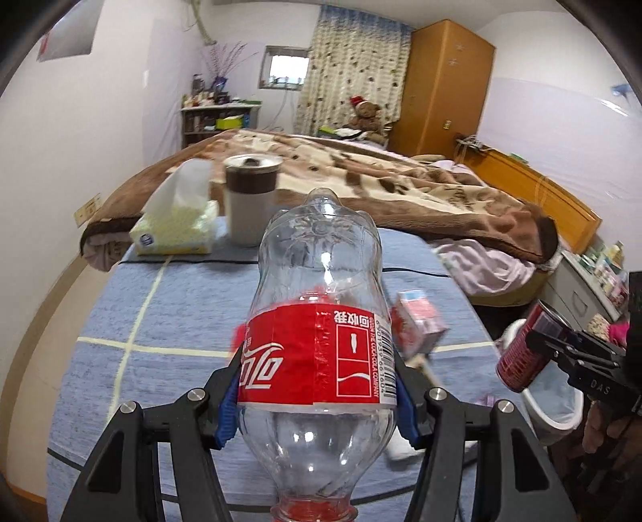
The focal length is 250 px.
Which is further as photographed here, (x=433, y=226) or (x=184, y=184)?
(x=433, y=226)

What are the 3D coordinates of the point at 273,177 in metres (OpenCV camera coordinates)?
(-0.066, -0.151, 0.331)

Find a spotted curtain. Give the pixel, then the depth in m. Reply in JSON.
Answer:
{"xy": [353, 76], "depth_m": 1.882}

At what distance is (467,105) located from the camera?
1.447 meters

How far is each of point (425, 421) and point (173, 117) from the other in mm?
2491

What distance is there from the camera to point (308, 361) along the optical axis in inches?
2.83

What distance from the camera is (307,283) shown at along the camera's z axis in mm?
84

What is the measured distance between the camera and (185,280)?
30.2 cm

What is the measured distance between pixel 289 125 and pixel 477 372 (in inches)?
107.66

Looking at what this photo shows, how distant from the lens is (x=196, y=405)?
0.066m

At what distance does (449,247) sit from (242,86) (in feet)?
8.518

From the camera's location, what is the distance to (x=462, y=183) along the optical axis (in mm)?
1025

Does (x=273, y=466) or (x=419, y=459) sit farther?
(x=419, y=459)

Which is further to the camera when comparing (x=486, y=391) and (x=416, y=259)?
(x=416, y=259)

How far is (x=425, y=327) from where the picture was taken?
0.795 ft

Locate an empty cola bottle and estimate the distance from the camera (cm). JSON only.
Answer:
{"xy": [321, 321], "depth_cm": 7.7}

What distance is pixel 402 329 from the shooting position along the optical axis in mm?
275

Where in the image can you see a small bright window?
(285,72)

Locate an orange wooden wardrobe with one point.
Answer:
(445, 84)

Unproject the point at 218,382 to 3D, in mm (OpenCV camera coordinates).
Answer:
(-37, 37, 80)

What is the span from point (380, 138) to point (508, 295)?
213.1 centimetres
